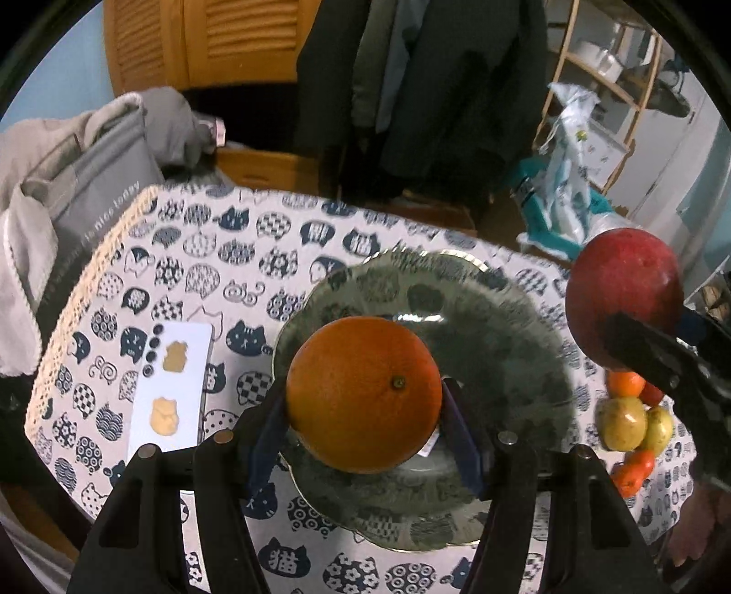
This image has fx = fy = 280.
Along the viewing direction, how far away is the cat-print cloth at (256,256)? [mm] Approx. 282 millimeters.
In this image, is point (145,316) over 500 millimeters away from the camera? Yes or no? No.
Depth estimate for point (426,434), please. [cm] Approx. 9.5 centimeters.
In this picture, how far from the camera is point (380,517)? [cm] Approx. 17.5 centimeters.
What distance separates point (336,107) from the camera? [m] Approx. 0.416 meters.
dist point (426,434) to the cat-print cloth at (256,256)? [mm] Approx. 254 millimeters.
